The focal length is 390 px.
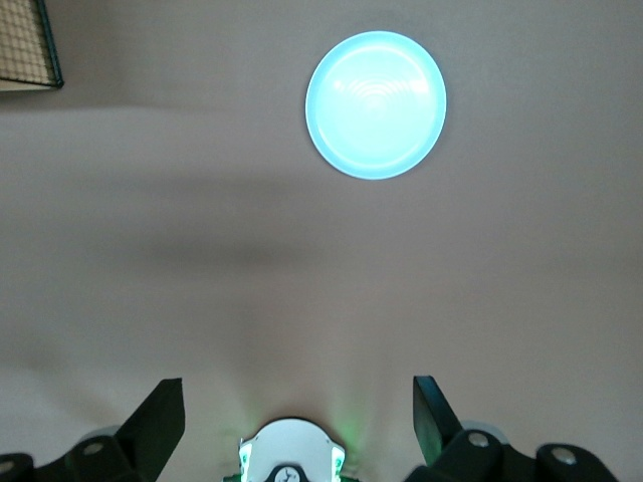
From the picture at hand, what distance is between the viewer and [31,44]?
1.534 ft

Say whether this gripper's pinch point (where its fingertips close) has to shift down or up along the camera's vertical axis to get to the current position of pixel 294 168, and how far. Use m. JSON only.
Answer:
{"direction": "up", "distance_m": 0.165}

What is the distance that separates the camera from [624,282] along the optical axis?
0.60 meters

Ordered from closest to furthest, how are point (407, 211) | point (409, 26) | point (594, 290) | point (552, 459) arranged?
1. point (552, 459)
2. point (409, 26)
3. point (407, 211)
4. point (594, 290)

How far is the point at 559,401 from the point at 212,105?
0.74 meters

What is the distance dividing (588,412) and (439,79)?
24.72 inches

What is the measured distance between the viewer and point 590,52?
50.3 centimetres

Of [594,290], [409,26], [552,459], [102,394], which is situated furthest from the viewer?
[102,394]

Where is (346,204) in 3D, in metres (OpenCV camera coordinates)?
(0.032, -0.056, 0.566)

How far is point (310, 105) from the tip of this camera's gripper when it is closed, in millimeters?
426

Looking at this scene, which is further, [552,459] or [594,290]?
[594,290]

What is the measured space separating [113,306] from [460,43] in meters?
0.64

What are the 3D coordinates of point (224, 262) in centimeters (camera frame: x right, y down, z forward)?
(-15.2, 3.0, 59.3)

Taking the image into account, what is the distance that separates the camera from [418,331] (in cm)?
63.1

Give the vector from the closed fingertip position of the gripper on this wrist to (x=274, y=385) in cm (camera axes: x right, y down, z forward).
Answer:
(-7.3, 18.4, 49.8)

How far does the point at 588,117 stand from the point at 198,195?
0.55 metres

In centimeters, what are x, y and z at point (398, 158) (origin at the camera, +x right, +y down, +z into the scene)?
(10.3, -11.8, 54.1)

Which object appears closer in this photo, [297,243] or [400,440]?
[297,243]

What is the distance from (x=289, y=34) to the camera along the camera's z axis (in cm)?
49.9

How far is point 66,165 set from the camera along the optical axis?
0.55 meters

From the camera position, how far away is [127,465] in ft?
0.31

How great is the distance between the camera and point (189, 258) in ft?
1.94

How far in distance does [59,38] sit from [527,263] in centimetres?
72.5

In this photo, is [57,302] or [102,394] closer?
[57,302]

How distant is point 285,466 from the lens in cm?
60.1

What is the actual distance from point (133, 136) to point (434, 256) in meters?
0.47

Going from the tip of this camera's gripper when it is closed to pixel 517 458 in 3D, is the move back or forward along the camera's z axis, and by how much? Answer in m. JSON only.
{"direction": "back", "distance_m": 0.060}
